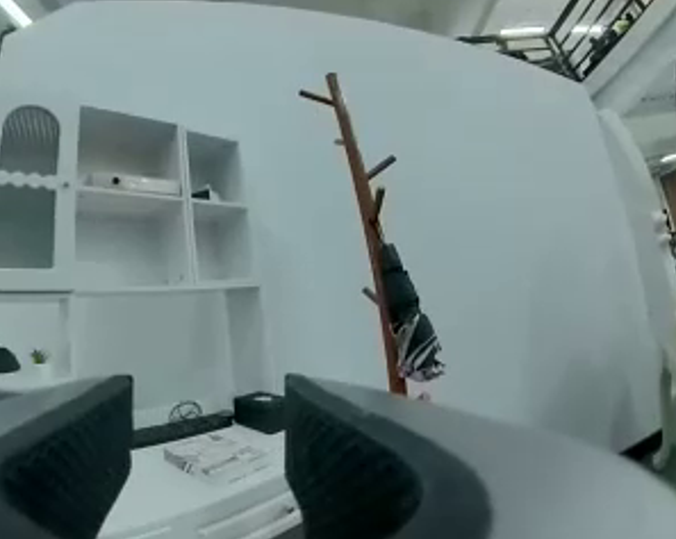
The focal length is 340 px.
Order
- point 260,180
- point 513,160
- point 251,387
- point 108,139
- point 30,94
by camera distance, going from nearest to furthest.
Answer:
point 30,94, point 108,139, point 251,387, point 260,180, point 513,160

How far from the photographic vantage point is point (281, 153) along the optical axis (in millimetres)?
1541

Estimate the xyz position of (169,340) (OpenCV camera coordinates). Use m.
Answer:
(-0.723, 0.339, 1.407)

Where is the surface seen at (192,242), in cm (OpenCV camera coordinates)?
(-48.3, -8.5, 108.6)

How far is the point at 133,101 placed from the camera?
4.934 feet

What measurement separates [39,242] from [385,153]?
4.808 feet

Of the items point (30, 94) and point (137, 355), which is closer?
point (30, 94)

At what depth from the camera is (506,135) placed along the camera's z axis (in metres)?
1.741

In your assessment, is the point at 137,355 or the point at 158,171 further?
the point at 137,355

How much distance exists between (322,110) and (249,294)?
0.975 metres

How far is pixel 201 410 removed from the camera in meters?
1.231

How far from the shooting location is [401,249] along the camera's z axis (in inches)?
60.81

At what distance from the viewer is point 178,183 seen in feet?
3.548

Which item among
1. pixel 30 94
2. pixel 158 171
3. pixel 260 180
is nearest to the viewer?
pixel 30 94

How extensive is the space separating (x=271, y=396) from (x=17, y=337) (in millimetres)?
1309

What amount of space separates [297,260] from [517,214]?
1.061m

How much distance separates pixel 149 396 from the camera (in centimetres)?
135.2

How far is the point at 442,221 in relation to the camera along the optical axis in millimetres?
1599

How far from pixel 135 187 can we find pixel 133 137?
0.935ft

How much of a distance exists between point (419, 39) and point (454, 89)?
0.390 meters

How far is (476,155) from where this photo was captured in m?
1.690

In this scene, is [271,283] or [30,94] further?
[271,283]

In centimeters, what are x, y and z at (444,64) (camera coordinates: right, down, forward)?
(66.1, -109.0, 179.4)
